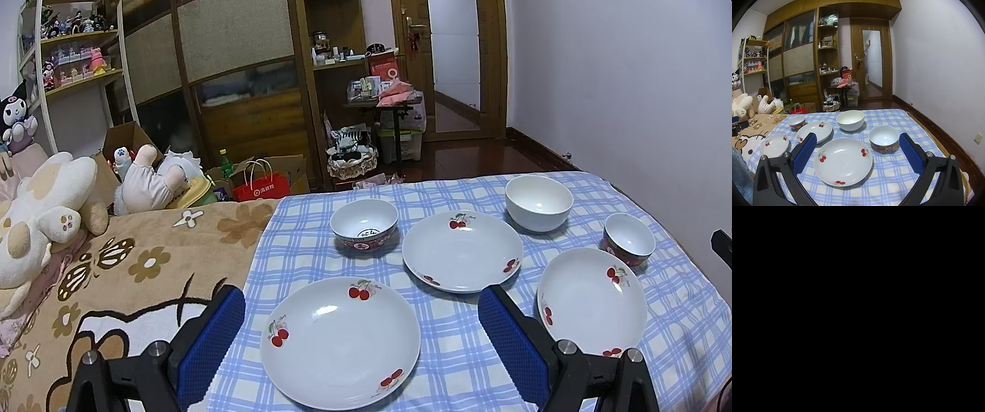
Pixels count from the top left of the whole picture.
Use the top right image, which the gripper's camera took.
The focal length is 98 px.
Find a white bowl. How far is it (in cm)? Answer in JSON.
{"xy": [850, 120], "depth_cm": 50.9}
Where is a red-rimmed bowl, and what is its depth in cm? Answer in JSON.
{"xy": [883, 139], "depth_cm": 36.2}
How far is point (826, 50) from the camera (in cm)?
147.1
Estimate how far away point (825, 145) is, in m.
0.319
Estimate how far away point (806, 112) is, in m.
1.190
